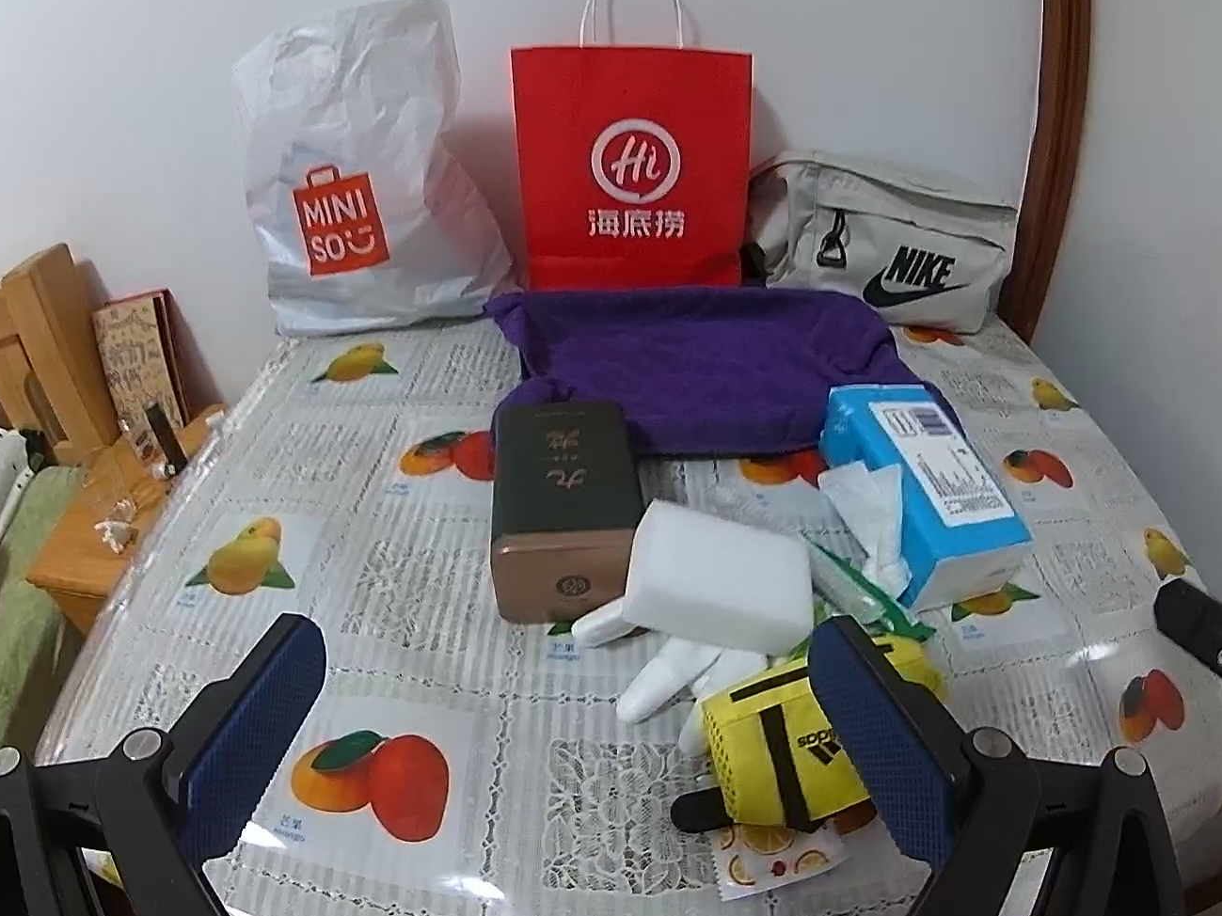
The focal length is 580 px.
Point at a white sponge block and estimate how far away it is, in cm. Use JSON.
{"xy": [715, 578], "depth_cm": 23.6}
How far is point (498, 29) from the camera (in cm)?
51.4
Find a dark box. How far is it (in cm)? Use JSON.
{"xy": [564, 508], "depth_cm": 29.1}
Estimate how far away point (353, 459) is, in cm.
41.7
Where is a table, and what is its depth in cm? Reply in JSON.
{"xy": [409, 555], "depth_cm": 34.7}
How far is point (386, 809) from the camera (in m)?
0.224
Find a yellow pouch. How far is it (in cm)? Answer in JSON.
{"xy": [776, 752], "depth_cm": 20.5}
